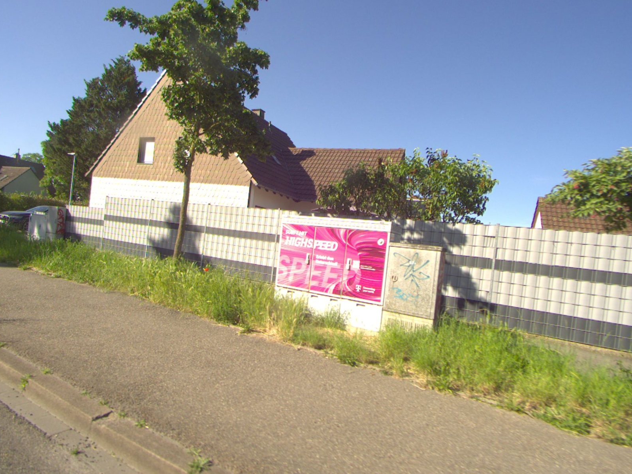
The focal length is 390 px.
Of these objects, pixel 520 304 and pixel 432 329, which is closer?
pixel 432 329

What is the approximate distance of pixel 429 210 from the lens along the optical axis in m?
8.23

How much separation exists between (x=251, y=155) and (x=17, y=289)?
4601 millimetres

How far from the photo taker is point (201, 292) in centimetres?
582

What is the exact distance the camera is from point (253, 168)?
15.7 m

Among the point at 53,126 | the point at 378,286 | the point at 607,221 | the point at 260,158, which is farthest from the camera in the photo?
the point at 53,126

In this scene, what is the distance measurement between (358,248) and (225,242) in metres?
5.65

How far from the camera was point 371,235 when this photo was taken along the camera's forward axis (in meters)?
5.97

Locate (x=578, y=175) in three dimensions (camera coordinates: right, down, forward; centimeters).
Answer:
(256, -58, 389)

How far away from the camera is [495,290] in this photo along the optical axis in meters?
7.30

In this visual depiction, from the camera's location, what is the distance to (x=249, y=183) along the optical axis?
14777mm

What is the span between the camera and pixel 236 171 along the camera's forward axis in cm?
1505

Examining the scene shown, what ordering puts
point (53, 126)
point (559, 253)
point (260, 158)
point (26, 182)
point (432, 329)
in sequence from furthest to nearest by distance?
point (26, 182)
point (53, 126)
point (260, 158)
point (559, 253)
point (432, 329)

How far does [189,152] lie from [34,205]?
26.1 meters

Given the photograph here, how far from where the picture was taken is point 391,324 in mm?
5346

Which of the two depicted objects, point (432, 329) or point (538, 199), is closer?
point (432, 329)

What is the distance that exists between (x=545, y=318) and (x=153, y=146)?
16.0 m

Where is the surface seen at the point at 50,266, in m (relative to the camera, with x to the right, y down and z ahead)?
(-5.54, 0.60, 8.00)

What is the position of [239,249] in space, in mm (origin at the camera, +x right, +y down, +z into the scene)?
(-2059, 326, 10437)

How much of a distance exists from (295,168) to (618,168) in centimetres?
1688

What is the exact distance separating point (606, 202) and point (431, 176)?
453 centimetres

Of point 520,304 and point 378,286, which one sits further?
point 520,304

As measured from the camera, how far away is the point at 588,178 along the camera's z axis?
386 centimetres
